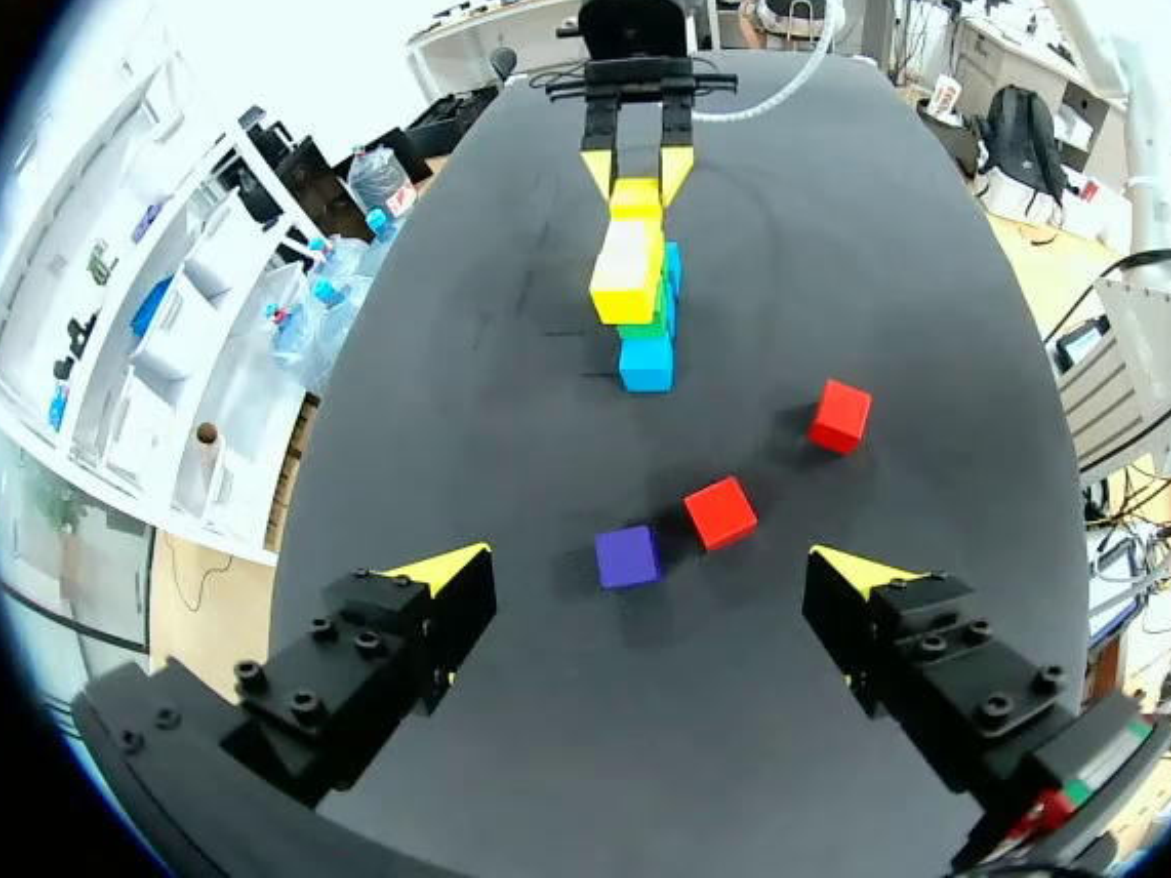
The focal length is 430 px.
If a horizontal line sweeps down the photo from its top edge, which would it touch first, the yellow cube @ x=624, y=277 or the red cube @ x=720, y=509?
the yellow cube
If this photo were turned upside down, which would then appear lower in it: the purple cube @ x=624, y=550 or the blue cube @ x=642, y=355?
the blue cube
